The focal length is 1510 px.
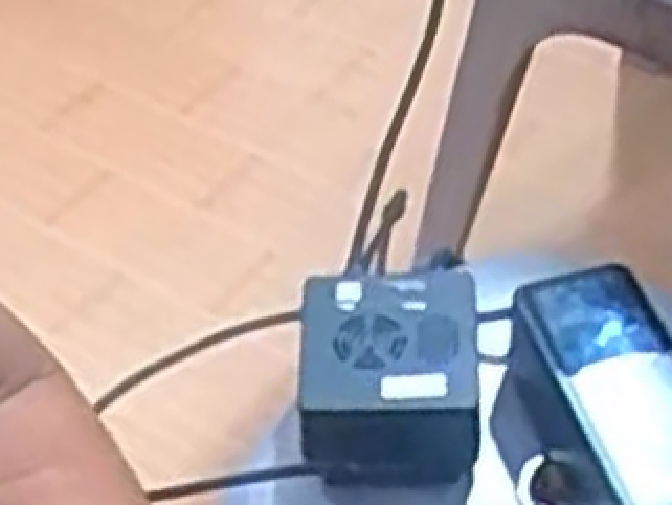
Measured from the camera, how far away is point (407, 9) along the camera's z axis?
4.443 feet

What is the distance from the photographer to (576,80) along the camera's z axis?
48.54 inches

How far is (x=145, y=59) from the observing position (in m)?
1.361

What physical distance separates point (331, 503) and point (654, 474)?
0.128 metres

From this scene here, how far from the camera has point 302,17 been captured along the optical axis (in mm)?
1392

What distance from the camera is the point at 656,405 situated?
0.604m

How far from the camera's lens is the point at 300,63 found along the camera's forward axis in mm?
1333

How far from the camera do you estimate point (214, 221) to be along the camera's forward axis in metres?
1.185

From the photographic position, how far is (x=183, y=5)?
1.418 metres

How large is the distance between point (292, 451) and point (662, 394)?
0.150 metres

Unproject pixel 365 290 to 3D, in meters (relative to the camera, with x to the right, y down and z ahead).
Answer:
(0.012, 0.016, 0.637)

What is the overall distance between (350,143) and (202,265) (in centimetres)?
17.1

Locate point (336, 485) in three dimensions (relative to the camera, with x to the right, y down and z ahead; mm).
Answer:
(0, 95, 609)

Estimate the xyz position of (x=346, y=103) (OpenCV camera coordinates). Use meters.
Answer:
(0.008, -0.125, 1.295)

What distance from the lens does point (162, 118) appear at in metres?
1.307
